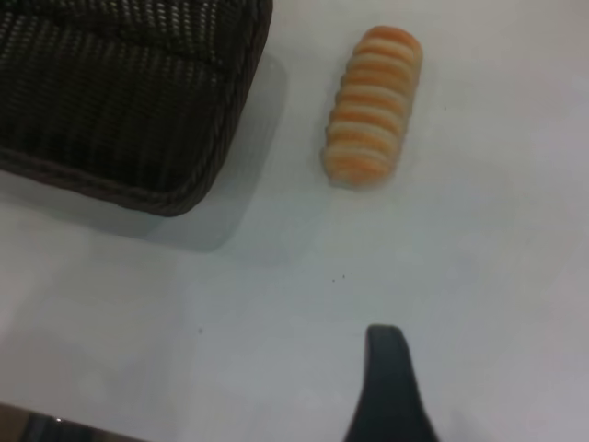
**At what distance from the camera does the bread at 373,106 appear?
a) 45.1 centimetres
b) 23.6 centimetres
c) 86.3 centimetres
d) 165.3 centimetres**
a

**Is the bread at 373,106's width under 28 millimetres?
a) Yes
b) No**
b

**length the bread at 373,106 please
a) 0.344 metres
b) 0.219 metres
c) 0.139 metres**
c

